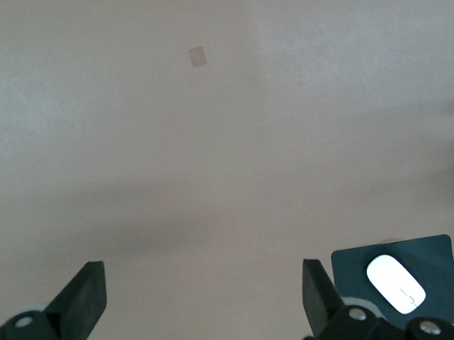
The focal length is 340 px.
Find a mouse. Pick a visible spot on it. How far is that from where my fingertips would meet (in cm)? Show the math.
Where the fingertips would meet: at (205, 266), depth ~ 16.4 cm
Mouse: at (396, 286), depth ~ 54.4 cm
Forward = object depth - fingertip depth = 54.4 - 16.4 = 38.0 cm
Right of the fingertips ~ 29.0 cm
Down from the fingertips ~ 17.7 cm
Straight-line distance = sqrt(forward**2 + right**2 + down**2) = sqrt(38.0**2 + 29.0**2 + 17.7**2) = 51.0 cm
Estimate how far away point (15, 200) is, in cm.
55.8
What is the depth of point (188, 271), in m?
0.567
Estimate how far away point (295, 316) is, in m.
0.573
